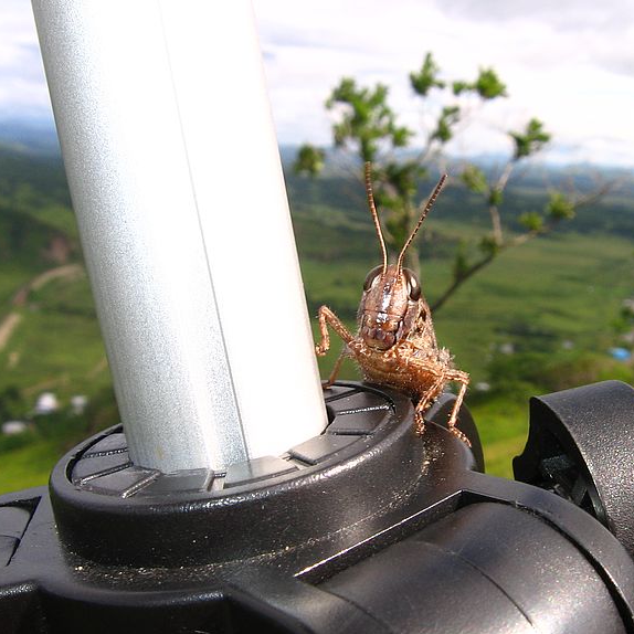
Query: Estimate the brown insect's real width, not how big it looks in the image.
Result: 13 mm
